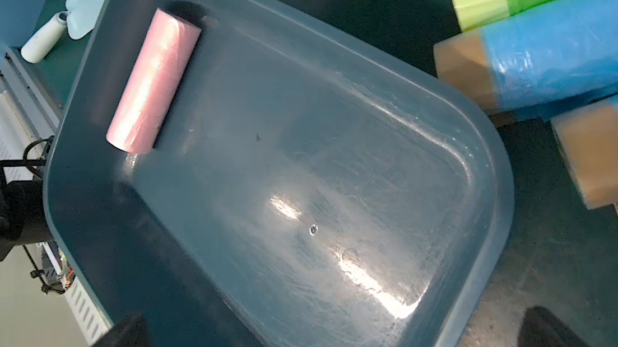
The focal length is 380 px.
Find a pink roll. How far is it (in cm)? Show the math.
Position in the image: (170, 35)
Opposite edges: (125, 150), (179, 18)
Span in the image = √((179 - 125)² + (150 - 18)²) = 143 px
Actual span ≈ 12.7 cm
Depth = focal length · actual span / span in the image = 380 · 12.7 / 143 = 33.7 cm
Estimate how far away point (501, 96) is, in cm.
19.7
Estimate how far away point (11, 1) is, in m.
0.56
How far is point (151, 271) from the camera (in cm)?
32.9
